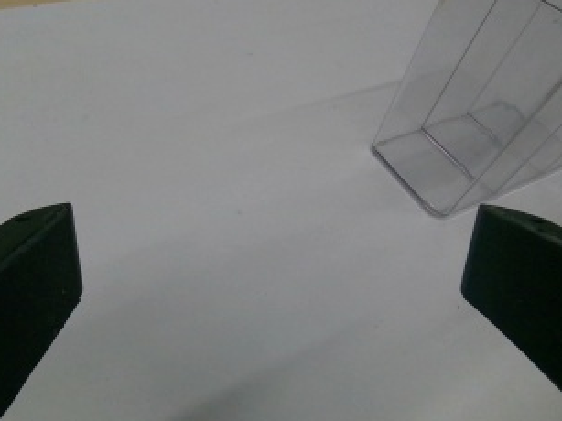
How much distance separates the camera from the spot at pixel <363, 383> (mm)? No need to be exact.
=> 155 mm from the camera.
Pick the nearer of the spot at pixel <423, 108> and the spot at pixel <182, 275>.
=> Closer: the spot at pixel <182, 275>
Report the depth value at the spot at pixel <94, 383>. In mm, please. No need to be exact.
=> 134 mm or so.
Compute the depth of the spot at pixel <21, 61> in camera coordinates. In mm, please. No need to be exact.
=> Its depth is about 231 mm.
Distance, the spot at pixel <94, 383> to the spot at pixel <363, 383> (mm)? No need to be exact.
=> It comes to 100 mm.
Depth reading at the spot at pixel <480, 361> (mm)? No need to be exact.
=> I'd estimate 170 mm.
